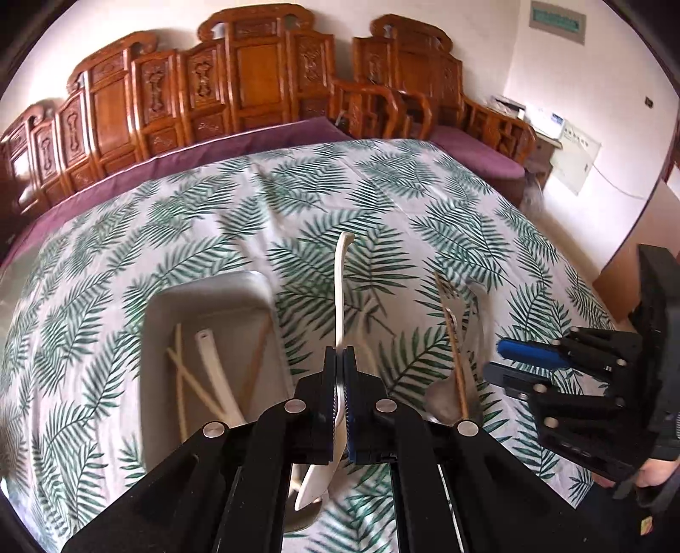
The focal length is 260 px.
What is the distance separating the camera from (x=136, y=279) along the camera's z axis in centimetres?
27.4

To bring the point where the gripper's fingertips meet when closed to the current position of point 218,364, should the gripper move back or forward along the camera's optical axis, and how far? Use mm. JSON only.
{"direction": "forward", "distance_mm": 66}

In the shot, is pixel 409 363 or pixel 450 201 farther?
pixel 450 201

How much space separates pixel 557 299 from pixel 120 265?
0.66 m

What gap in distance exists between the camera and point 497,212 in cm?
42.8

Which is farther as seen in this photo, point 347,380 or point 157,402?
point 157,402

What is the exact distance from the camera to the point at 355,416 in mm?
77

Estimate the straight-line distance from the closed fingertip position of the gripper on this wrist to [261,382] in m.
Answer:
0.12

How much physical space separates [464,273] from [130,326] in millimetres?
420

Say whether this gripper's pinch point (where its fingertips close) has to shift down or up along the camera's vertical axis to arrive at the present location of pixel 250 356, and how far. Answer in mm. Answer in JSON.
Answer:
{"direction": "down", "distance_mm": 27}

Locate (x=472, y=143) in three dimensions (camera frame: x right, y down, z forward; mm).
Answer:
(642, -704, 1004)

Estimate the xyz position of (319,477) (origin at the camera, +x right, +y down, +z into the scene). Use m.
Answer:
(-0.012, 0.106, 0.120)

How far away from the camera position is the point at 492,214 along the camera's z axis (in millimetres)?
420

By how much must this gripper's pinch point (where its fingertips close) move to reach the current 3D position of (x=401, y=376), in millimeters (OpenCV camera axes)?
(57, 45, 96)

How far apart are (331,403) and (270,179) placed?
17.34 inches

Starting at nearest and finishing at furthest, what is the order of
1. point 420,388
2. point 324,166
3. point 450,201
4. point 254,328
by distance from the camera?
point 420,388 < point 254,328 < point 450,201 < point 324,166

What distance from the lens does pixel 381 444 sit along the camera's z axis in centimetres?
6.9

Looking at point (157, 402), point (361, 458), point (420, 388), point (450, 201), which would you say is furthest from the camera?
point (450, 201)

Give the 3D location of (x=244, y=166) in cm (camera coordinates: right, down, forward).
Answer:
(-19.2, -24.7, 46.1)

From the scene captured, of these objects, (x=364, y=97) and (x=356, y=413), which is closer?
(x=356, y=413)

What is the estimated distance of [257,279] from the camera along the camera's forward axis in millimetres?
221

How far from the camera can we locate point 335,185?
42.7 cm

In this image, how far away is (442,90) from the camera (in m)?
1.08

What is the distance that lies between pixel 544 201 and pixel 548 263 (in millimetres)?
1557

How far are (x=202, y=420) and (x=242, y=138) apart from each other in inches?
39.71

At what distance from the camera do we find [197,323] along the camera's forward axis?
238 millimetres

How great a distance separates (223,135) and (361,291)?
1071mm
